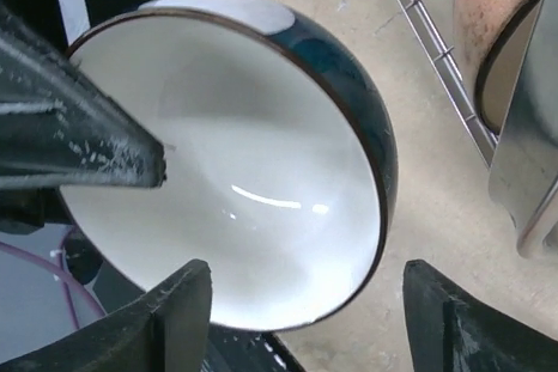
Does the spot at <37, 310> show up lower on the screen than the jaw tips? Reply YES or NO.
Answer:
YES.
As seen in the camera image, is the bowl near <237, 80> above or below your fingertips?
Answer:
Above.
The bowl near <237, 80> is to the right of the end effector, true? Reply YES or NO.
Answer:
NO.
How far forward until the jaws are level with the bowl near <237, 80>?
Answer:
About 0.053 m.
